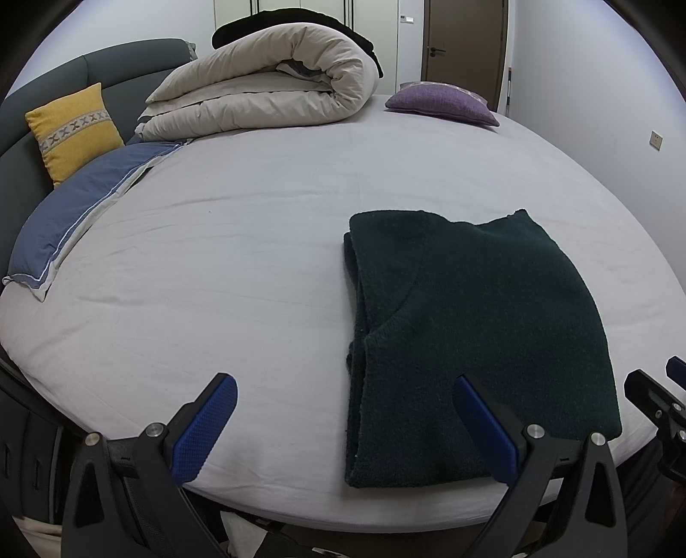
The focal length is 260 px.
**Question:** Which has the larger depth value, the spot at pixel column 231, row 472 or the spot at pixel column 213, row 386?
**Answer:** spot at pixel column 231, row 472

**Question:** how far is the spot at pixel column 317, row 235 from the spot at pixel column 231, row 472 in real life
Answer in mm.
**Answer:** 242

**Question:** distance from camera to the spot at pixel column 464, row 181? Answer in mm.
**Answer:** 383

